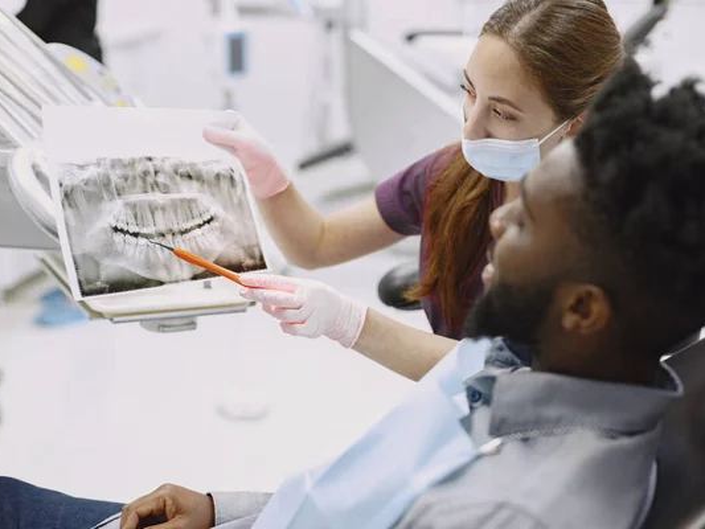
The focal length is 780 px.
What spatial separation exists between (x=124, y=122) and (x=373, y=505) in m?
0.69

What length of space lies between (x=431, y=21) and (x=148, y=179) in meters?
3.89

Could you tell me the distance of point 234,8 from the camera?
13.8ft

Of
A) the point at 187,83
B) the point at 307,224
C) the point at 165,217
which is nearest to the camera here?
the point at 165,217

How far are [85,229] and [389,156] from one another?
2270 millimetres

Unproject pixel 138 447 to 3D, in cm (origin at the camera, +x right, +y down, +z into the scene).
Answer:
(-57, 49, 210)

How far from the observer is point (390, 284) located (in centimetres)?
154

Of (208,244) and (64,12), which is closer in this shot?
(208,244)

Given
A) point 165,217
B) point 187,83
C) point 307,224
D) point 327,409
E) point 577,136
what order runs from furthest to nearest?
1. point 187,83
2. point 327,409
3. point 307,224
4. point 165,217
5. point 577,136

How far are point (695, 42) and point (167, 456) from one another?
331cm

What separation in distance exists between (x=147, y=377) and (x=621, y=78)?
2.05 metres

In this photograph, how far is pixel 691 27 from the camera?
3902mm

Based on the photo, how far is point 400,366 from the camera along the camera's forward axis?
1.29 meters

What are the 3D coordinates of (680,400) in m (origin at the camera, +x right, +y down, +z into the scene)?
(0.32, 0.13, 0.76)

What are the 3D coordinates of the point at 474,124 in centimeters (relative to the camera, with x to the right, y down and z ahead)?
(20, -23, 127)

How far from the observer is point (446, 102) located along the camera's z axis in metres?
2.97

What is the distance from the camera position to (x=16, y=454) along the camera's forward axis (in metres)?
2.06

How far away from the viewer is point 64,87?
1.48m

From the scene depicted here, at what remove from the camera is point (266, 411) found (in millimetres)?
2298

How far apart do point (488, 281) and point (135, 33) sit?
3.91 m

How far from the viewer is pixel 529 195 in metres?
0.74
